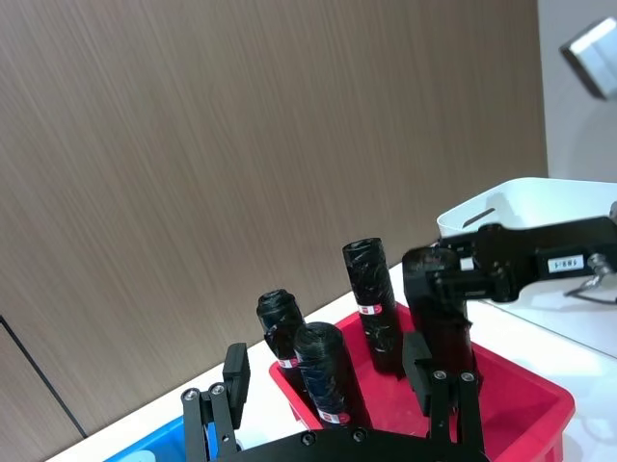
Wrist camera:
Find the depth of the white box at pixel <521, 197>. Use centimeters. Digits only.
60.9
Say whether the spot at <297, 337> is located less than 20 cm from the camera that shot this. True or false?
false
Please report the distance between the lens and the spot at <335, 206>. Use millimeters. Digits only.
626
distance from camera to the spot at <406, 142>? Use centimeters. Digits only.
66.4
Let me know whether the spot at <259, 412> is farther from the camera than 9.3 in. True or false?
true
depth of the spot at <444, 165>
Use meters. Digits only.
0.715
